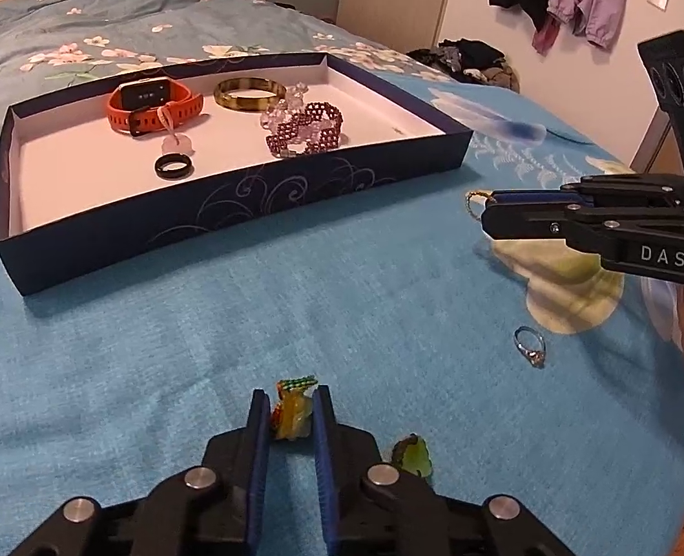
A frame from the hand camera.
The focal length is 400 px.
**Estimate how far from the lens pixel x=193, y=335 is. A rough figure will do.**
142 mm.

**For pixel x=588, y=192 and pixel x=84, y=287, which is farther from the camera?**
Pixel x=588, y=192.

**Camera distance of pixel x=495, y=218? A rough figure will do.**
192 mm.

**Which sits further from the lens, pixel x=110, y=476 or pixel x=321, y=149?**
Pixel x=321, y=149.

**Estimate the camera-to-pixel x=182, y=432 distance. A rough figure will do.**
114 mm.

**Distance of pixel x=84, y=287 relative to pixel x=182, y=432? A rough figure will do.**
81 mm.

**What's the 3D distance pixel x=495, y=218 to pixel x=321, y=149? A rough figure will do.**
127 mm.

